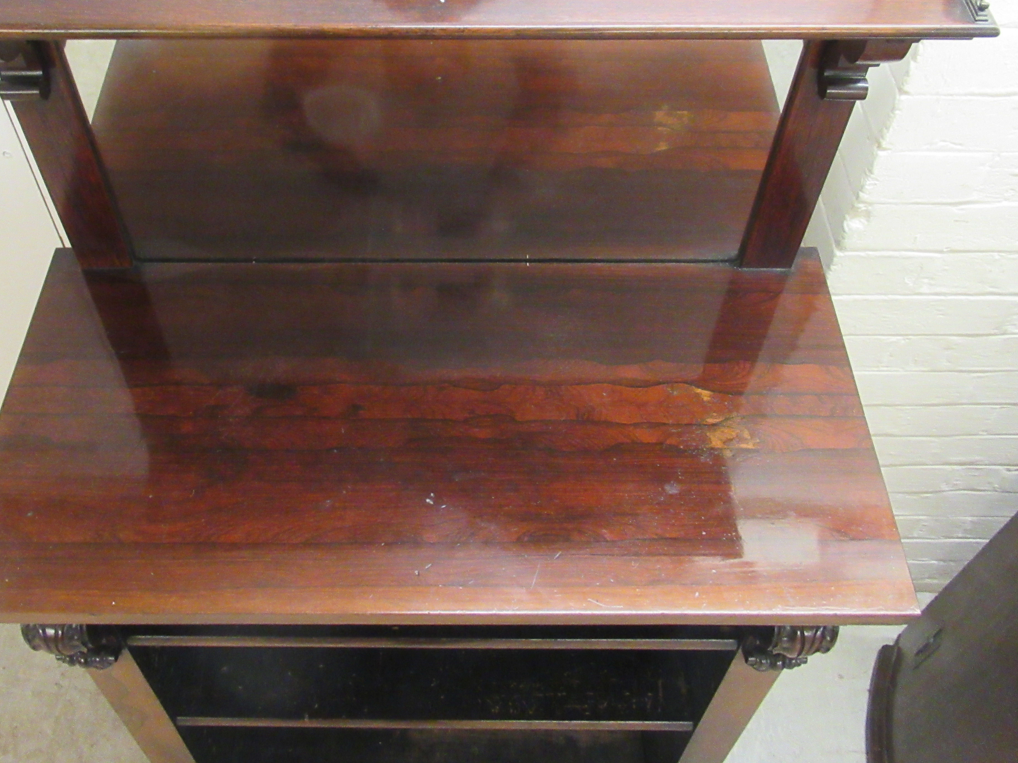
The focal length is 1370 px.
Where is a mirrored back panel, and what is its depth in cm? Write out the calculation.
Location: (434, 148)
Edge pixels: (99, 142), (768, 148)
Span in the image = √((768 − 99)² + (148 − 142)²) = 669 px
Real span ≈ 73.8 cm
Distance from the camera = focal length × real span ÷ span in the image = 1370 × 73.8 ÷ 669 = 151.1 cm
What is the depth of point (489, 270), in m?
1.456
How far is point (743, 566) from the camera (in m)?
1.233
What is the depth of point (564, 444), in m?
1.310
